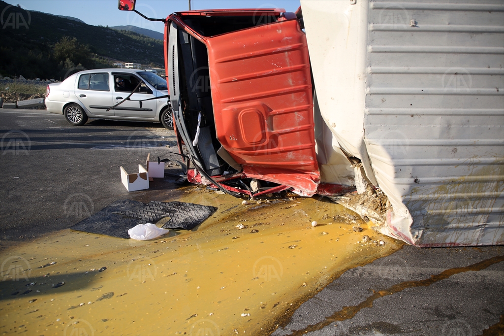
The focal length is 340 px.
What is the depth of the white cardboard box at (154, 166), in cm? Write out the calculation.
Opposite edges: (149, 153), (149, 177)
Physical size ≈ 35.1 cm
Size in the image = 177 - 153 = 24 px
Depth = focal length · physical size / size in the image = 340 · 35.1 / 24 = 497.2 cm
